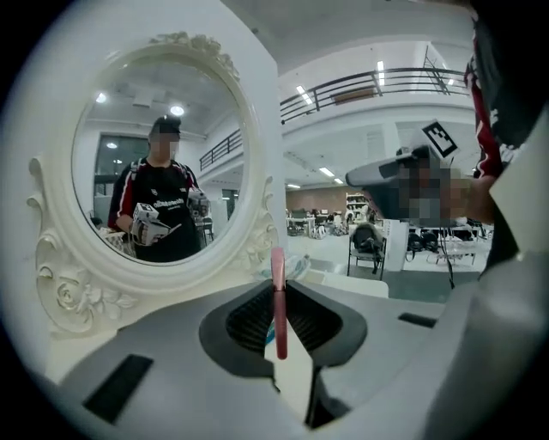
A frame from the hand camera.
What distance separates the slim pink makeup stick at (x=279, y=302) from the camera? -> 0.097 meters
closer one? the surface at (x=324, y=137) / the surface at (x=269, y=218) -> the surface at (x=269, y=218)
Find the depth of the surface at (x=392, y=271). -> 1.538 meters
